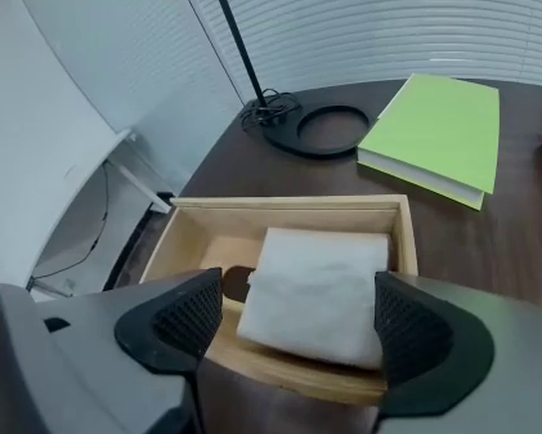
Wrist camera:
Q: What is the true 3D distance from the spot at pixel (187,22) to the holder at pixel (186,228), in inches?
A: Roughly 25.1 inches.
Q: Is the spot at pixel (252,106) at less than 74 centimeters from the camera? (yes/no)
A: yes
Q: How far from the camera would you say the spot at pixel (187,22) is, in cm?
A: Close to 39.4 centimeters.
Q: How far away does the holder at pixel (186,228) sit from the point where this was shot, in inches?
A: About 8.8 inches.
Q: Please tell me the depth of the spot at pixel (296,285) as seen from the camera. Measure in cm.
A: Its depth is about 12.9 centimeters.
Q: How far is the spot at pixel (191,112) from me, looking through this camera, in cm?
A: 73.9 centimeters, roughly.
